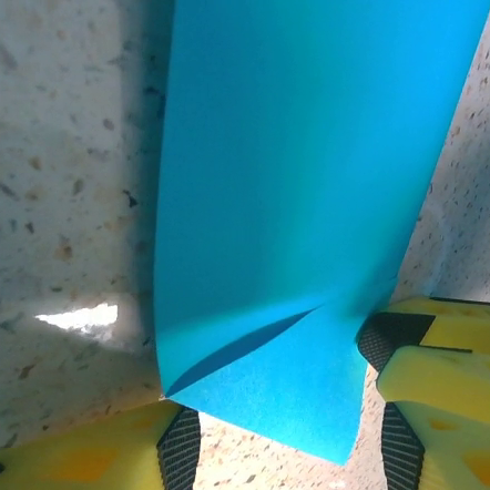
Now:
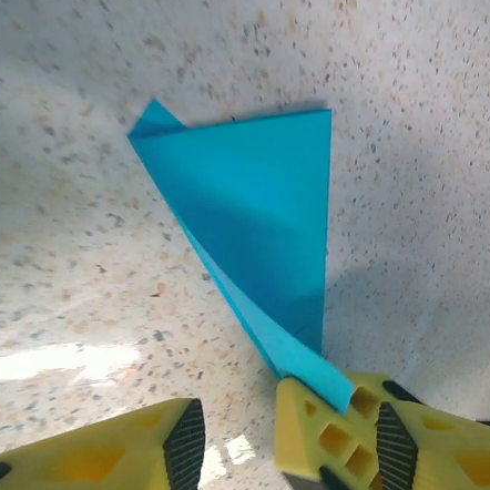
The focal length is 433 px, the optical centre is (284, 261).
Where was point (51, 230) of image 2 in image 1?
[31, 108]
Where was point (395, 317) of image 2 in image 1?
[472, 277]
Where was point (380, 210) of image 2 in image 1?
out of view
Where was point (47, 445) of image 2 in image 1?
on the gripper
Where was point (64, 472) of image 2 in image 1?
on the gripper
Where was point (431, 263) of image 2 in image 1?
out of view
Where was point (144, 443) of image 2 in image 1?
on the gripper
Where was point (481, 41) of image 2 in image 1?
out of view
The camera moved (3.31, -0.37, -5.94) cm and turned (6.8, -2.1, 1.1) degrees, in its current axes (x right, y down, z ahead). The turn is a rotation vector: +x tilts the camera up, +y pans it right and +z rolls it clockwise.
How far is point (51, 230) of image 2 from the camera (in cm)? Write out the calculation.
In image 1: (31, 108)
Lens distortion: small
Corrected for the turn = (31, 108) rotated by (-6.8, 2.1, -1.1) degrees = (57, 171)
Parallax in y = 171 - 230 = -59 px
Pixels from centre = 171 - 261 = -90 px
Depth = (focal length * move down - pixels from centre * move ahead) / parallax = (433 * (-0.37) - (-90) * (-5.94)) / (-59) = (-160.21 - 534.6) / (-59) = -694.81 / (-59) = 11.8 cm
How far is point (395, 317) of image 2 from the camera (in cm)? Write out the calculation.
In image 1: (472, 277)
Lens distortion: small
Corrected for the turn = (472, 277) rotated by (-6.8, 2.1, -1.1) degrees = (494, 326)
Parallax in x = 494 - 395 = 99 px
Pixels from centre = 494 - 284 = 210 px
Depth = (focal length * move right - pixels from centre * move ahead) / parallax = (433 * 3.31 - 210 * (-5.94)) / 99 = (1433.23 - (-1247.4)) / 99 = 2680.63 / 99 = 27.1 cm
